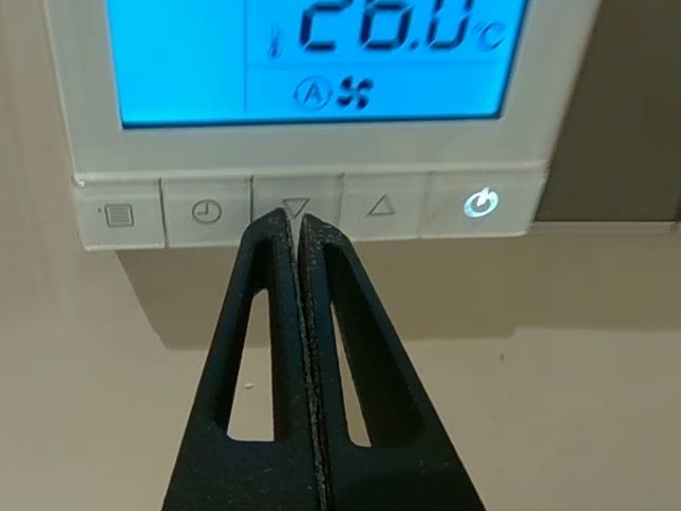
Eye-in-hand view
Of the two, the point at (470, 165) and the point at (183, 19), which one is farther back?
the point at (470, 165)

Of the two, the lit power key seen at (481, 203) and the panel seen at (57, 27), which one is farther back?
the lit power key

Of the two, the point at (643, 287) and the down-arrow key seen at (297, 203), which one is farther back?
the point at (643, 287)

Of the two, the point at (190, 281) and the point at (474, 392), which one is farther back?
the point at (474, 392)

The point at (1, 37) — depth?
11.5cm

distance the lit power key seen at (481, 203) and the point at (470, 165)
0.9cm

